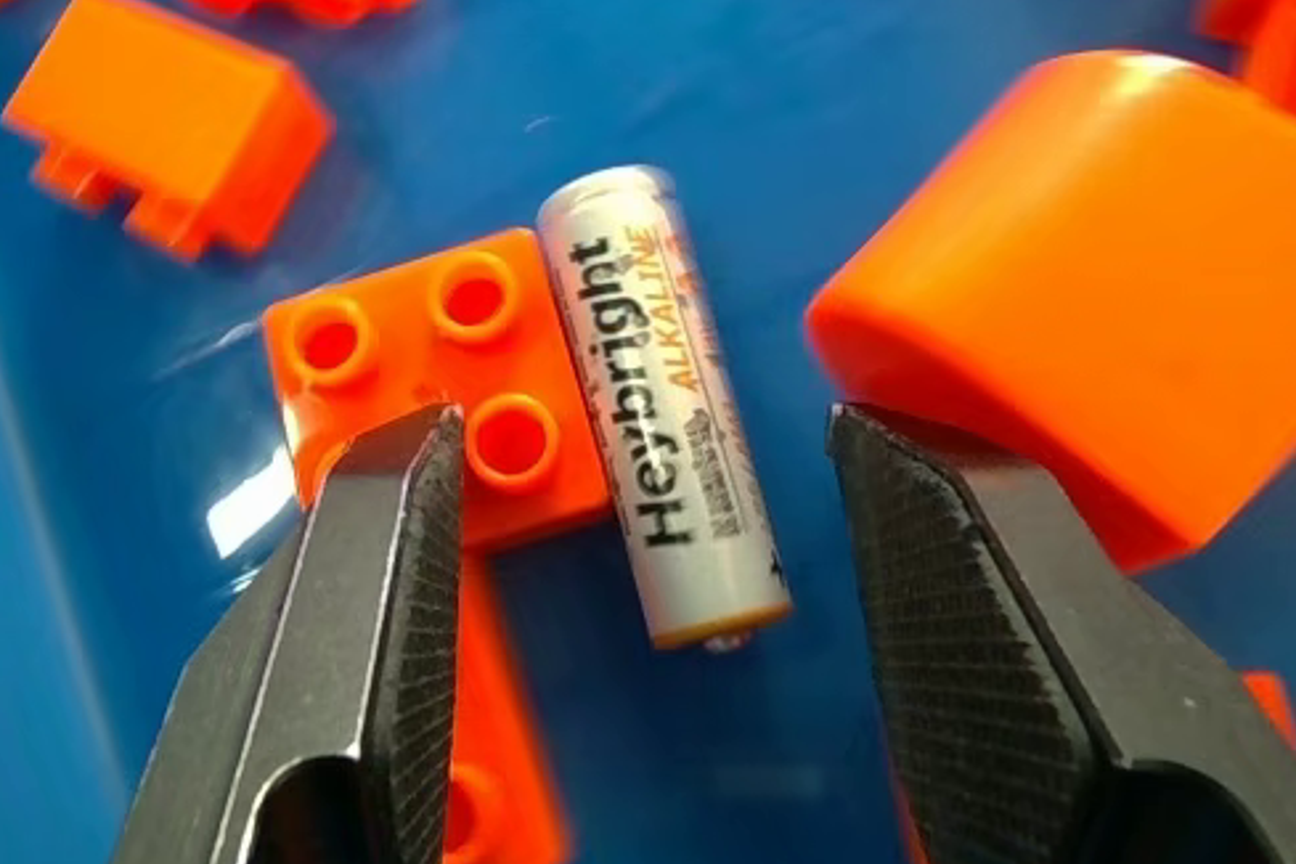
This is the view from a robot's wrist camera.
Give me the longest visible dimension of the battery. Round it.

5 cm.

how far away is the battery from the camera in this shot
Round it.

11 cm.

